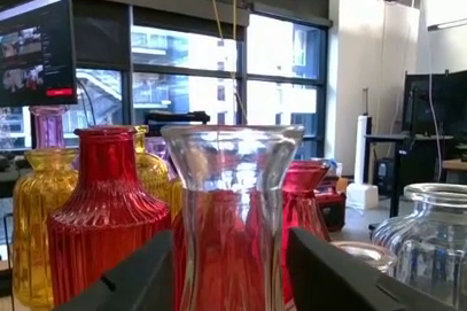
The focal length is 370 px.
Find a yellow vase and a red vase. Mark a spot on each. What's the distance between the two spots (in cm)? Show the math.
Yellow vase: at (43, 191), depth ≈ 25.5 cm
Red vase: at (111, 216), depth ≈ 16.5 cm
Gap in the image plane ≈ 6.8 cm
Depth gap = 25.5 − 16.5 = 9.0 cm
Total distance = √(gap in the image plane² + depth gap²) = √(6.8² + 9.0²) = 11.3 cm
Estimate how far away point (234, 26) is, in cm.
398.4
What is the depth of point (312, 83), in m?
4.832
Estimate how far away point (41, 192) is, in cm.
25.5
